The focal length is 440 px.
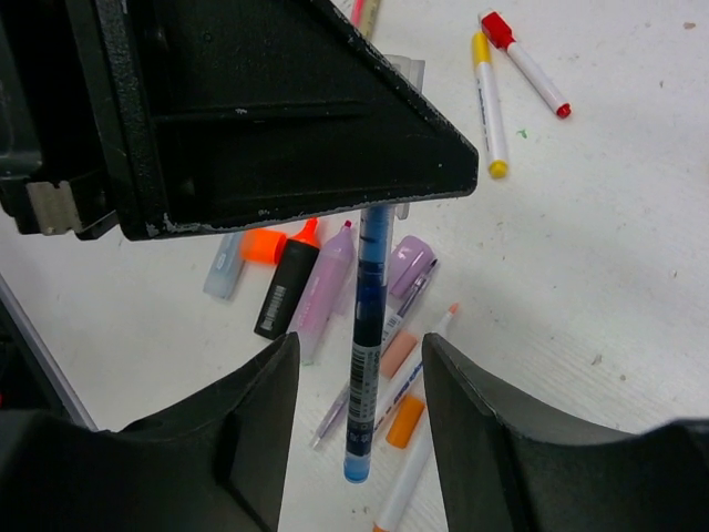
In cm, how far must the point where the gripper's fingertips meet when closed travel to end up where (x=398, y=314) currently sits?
13.7

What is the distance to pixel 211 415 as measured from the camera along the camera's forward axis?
78mm

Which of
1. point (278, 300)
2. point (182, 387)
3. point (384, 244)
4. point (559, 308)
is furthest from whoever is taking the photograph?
point (182, 387)

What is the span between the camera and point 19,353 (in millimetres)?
390

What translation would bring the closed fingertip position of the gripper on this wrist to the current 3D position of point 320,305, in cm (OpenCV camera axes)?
(-2.8, 0.4, 15.0)

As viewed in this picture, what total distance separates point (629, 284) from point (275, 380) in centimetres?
22.8

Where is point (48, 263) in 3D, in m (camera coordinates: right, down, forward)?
(-0.316, -0.010, 0.432)

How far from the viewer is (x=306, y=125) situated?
0.099 metres

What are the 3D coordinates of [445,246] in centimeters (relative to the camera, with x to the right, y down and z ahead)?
(5.6, -1.8, 29.5)

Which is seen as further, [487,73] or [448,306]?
[487,73]

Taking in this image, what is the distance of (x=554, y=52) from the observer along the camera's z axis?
0.312m

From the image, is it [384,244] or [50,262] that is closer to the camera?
[384,244]

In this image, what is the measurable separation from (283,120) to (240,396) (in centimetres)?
6.0

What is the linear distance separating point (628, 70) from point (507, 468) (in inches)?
12.67

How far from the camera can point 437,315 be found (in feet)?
0.926

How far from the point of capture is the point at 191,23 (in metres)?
0.086

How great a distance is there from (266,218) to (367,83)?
0.039 meters

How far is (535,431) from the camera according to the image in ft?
0.219

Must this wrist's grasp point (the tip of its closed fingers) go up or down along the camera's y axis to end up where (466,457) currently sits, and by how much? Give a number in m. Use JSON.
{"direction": "down", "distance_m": 0.018}

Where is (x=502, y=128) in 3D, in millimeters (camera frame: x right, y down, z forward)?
(97, -101, 302)

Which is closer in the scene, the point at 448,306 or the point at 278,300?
the point at 448,306

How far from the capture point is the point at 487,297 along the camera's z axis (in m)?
0.275

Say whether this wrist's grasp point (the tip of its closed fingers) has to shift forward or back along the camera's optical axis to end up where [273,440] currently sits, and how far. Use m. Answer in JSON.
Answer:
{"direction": "back", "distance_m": 0.046}

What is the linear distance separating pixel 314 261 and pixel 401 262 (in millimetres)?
68

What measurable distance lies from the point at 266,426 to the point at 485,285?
20.8 cm

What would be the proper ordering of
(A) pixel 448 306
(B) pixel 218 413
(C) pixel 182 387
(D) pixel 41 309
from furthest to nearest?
(D) pixel 41 309, (C) pixel 182 387, (A) pixel 448 306, (B) pixel 218 413

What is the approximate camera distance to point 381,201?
0.110 m
